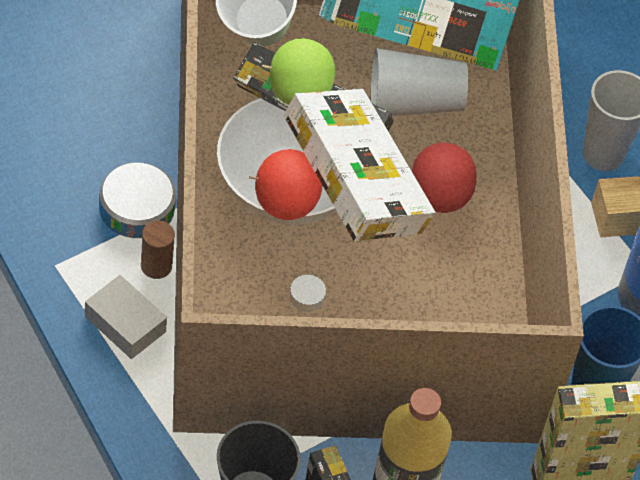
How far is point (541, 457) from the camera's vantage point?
2.523 metres

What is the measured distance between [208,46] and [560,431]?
699mm

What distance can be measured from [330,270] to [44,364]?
1032 millimetres

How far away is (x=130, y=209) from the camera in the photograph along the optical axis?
2.675 metres

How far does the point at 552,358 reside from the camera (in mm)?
2450

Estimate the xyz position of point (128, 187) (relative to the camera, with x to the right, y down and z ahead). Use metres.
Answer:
(-0.212, -0.058, 2.691)

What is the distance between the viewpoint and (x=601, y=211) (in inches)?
107.87

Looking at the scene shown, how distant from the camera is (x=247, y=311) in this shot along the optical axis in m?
2.652

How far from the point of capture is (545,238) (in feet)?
8.485

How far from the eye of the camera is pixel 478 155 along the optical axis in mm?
2800

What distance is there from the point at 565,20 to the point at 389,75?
0.288 metres

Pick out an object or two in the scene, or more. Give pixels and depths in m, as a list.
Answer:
- box (358, 164): 2.572 m
- block (125, 316): 2.602 m

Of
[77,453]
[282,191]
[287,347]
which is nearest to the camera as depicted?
[287,347]

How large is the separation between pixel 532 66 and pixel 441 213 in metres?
0.196

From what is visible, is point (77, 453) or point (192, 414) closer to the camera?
point (192, 414)

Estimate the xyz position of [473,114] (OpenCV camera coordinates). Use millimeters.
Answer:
(179, -147, 2832)

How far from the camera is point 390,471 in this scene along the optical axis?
244.7 centimetres

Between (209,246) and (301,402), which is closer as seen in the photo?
(301,402)
